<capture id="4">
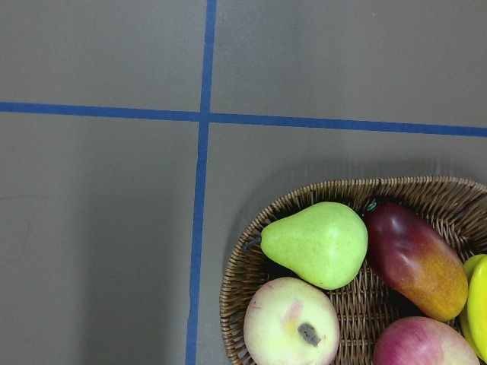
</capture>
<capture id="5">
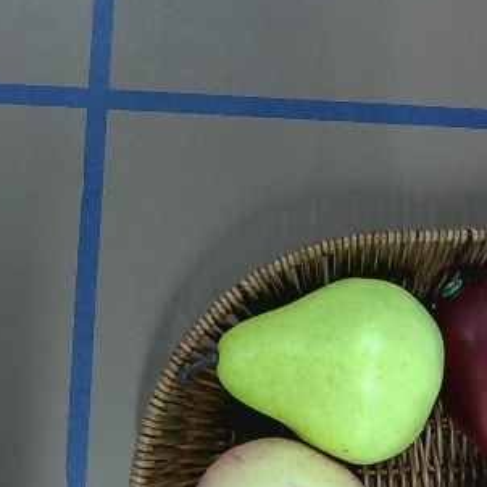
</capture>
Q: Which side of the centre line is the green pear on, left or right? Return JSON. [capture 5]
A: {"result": "right"}
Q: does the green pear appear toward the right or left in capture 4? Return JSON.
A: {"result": "right"}
